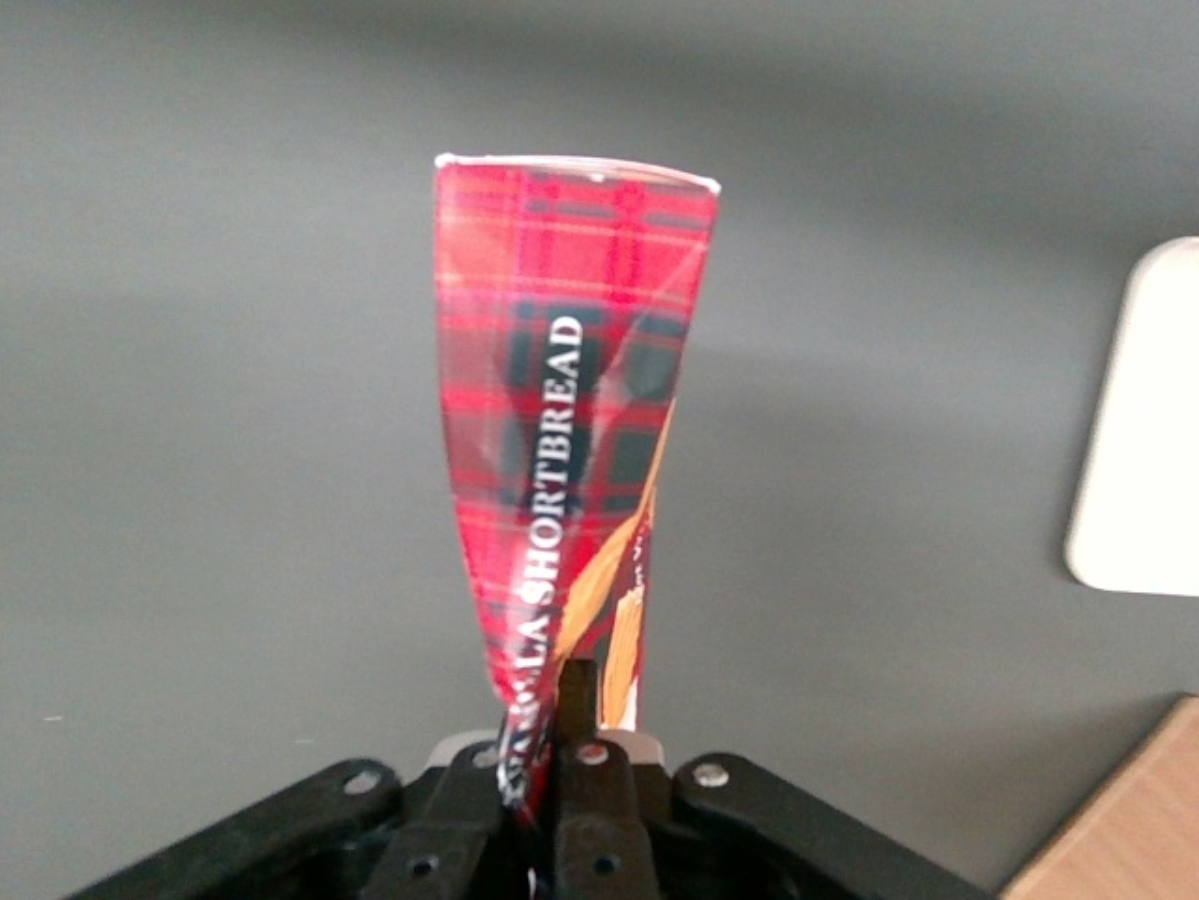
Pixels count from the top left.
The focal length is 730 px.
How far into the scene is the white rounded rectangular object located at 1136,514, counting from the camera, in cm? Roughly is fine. 56cm
